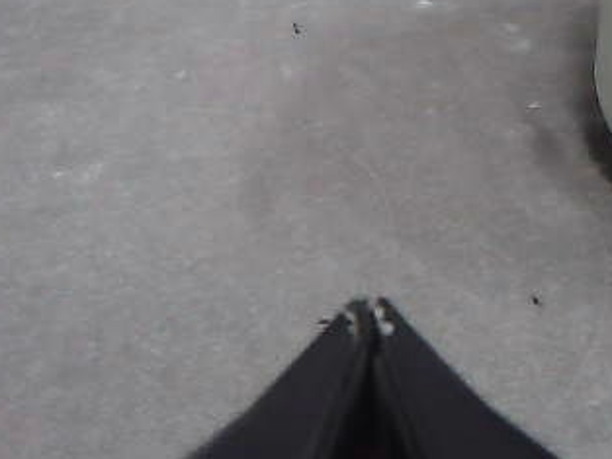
Input: What is the distance between the camera and the surface at x=372, y=387, in cm? Number only.
Output: 11.3
Input: Of the surface at x=243, y=235 and the surface at x=67, y=159, which has the smaller depth?
Output: surface at x=243, y=235
Input: Please give distance of the surface at x=302, y=124 from the surface at x=417, y=303. Answer in cm. Number only.
Output: 14.2
